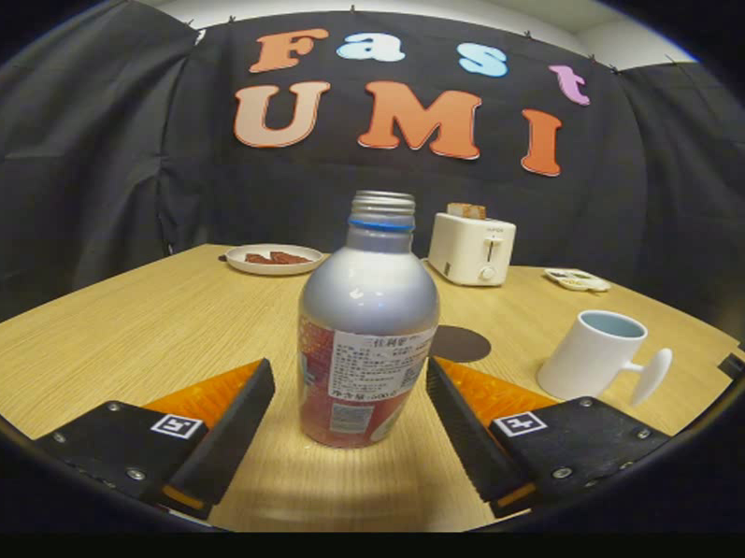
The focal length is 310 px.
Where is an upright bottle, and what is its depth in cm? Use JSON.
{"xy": [367, 331], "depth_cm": 13.1}
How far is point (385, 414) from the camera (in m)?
0.16
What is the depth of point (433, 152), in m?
0.81
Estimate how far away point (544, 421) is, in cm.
6.9
